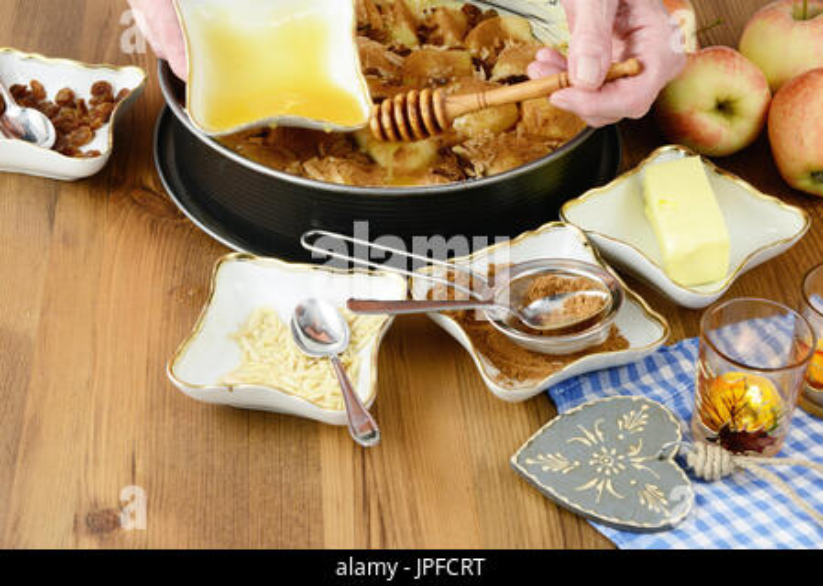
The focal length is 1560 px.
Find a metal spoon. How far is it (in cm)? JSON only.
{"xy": [525, 314], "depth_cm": 83.7}
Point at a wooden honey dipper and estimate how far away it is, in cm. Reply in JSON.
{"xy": [449, 107], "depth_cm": 85.9}
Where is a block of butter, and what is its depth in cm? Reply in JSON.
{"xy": [686, 222], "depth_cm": 87.0}
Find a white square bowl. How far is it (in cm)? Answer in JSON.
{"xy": [640, 242], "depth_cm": 90.1}
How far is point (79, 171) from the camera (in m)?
0.94
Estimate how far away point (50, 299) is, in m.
0.89
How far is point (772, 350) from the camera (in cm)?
82.8
